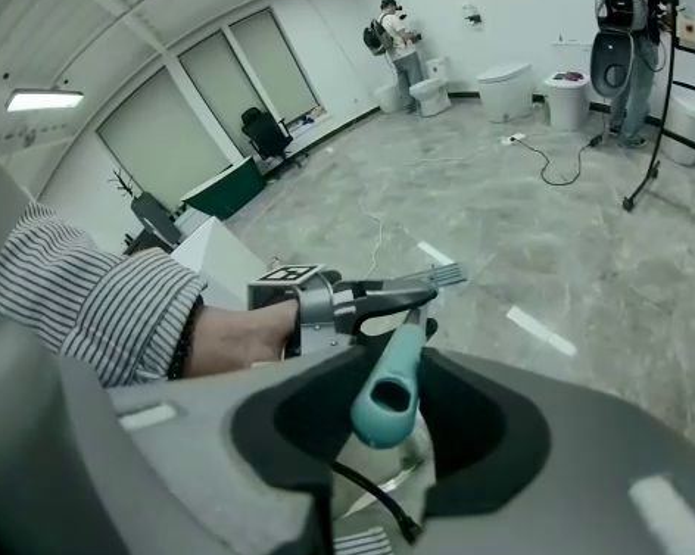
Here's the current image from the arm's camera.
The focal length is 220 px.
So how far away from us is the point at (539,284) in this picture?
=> ~0.72 m
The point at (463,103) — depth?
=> ~2.14 m
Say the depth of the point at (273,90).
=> ~2.96 m
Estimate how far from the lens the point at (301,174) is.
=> ~2.92 m
